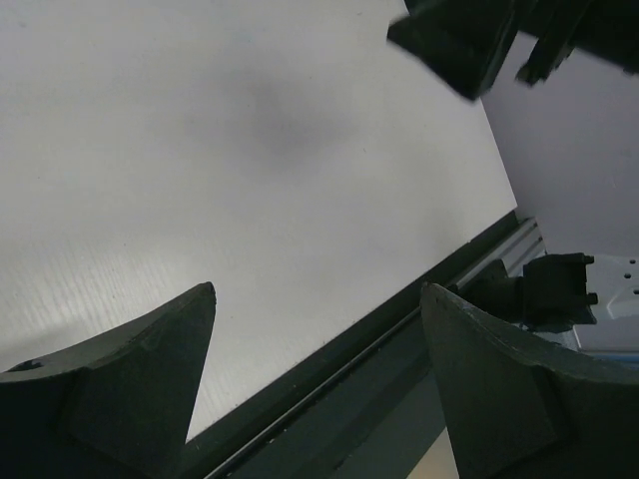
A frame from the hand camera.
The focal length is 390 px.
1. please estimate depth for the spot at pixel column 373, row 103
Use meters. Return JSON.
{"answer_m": 0.490}
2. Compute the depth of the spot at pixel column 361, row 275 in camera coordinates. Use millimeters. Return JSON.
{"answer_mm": 421}
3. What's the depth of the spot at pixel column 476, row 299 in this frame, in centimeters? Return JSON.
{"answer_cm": 53.4}
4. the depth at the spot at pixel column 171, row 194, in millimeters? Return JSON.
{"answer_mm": 300}
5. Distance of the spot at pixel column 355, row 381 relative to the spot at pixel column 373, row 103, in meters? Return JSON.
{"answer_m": 0.331}
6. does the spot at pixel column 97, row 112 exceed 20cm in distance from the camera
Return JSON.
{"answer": true}
